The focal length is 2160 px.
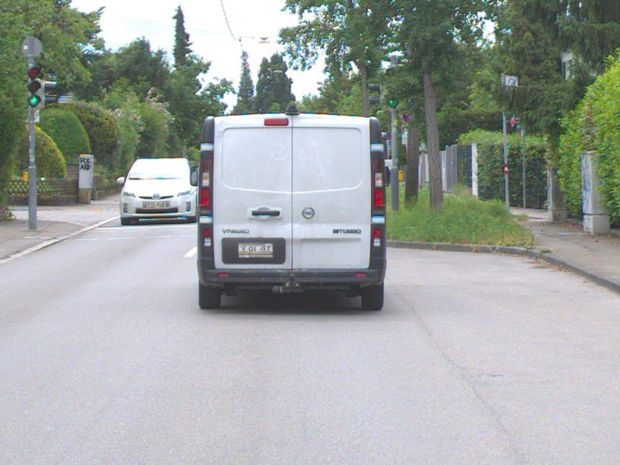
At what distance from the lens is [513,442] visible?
39.6ft

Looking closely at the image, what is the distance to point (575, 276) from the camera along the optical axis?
92.7ft

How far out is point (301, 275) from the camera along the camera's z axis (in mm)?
20283

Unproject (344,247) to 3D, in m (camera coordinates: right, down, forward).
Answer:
(0.32, 0.14, 20.28)

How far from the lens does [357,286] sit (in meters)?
20.2

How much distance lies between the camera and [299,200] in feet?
66.5

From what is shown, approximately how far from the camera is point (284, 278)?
2018cm

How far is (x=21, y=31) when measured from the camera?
46.9 meters

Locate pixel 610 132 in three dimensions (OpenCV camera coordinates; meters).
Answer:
(5.34, -1.77, 38.35)

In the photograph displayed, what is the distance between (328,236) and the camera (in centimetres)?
2026

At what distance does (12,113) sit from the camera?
46.8 metres

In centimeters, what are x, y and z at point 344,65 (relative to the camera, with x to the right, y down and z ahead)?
(102, -483, 6321)
